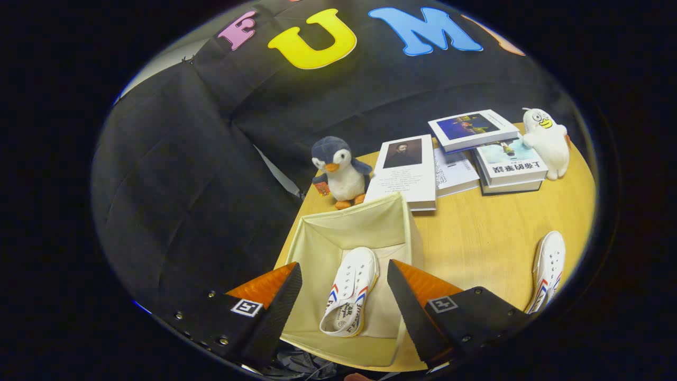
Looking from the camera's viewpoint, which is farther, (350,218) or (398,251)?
(398,251)

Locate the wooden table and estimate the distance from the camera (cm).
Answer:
(476,238), 26.4 cm

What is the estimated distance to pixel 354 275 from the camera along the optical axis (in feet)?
0.955

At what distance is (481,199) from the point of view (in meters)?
0.305

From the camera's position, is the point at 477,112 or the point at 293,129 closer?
the point at 477,112

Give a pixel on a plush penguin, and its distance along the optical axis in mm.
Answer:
[341, 170], 434 mm

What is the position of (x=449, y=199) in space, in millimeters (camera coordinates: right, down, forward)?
(252, 7, 360)

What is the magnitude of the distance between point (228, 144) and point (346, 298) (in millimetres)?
885

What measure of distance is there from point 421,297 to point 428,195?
0.280 m

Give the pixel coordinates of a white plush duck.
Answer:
(547, 142)

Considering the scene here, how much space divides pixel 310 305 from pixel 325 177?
37.3 cm

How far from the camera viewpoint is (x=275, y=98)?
606 millimetres

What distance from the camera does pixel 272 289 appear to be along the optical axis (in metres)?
0.094

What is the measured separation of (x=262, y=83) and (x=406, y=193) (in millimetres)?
768

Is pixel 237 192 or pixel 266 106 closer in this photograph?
pixel 266 106

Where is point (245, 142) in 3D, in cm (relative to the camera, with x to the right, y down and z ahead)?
(-52.6, -33.9, 78.3)

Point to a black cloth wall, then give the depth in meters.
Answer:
(201, 159), 0.570 meters

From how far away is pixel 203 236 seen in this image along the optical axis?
0.563 meters

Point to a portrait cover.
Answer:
[406, 169]

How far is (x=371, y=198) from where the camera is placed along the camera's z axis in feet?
1.293

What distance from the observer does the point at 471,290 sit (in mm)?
66

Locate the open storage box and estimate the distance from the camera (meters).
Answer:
(317, 241), 0.314 meters

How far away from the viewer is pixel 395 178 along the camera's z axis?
0.402 m
